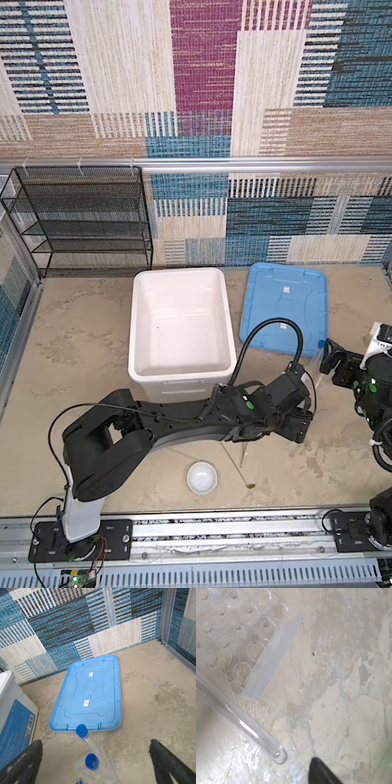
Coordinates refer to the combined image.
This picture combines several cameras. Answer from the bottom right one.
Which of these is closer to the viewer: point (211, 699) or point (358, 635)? point (211, 699)
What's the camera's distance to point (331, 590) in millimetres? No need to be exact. 236 millimeters
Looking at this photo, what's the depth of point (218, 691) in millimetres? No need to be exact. 162 millimeters
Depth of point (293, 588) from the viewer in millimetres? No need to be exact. 207 millimeters
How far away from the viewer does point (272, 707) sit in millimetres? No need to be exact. 190 millimeters
